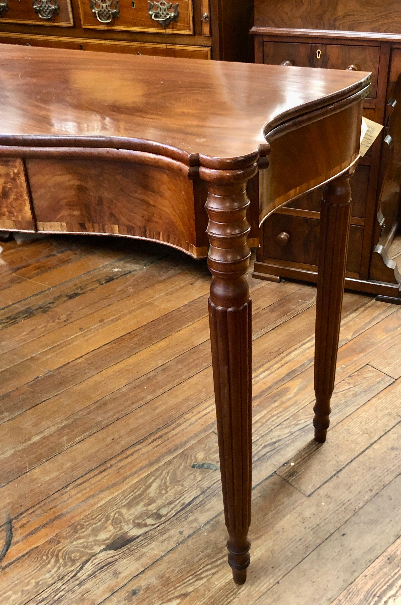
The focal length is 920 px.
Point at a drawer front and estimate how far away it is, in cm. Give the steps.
Position in the image: (326, 57)
Edge pixels: (264, 49), (378, 63)
Apparent size = √((378 - 264)² + (63 - 49)²) = 115 px
True size ≈ 29.1 cm
Distance from the camera = focal length · true size / apparent size = 920 · 29.1 / 115 = 232.8 cm
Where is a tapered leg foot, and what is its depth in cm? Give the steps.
Position in the image: (232, 352)
Edge pixels: (226, 170), (239, 582)
Apparent size = √((239 - 226)² + (582 - 170)²) = 412 px
True size ≈ 65.6 cm
Distance from the camera = focal length · true size / apparent size = 920 · 65.6 / 412 = 146.5 cm
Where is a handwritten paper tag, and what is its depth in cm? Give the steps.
Position in the image: (368, 134)
Edge pixels: (362, 155), (372, 121)
Apparent size = √((372 - 362)² + (155 - 121)²) = 35 px
True size ≈ 7.0 cm
Distance from the camera = focal length · true size / apparent size = 920 · 7.0 / 35 = 184.0 cm
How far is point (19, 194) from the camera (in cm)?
149.7
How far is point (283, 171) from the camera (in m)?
1.486
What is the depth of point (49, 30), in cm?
287.8
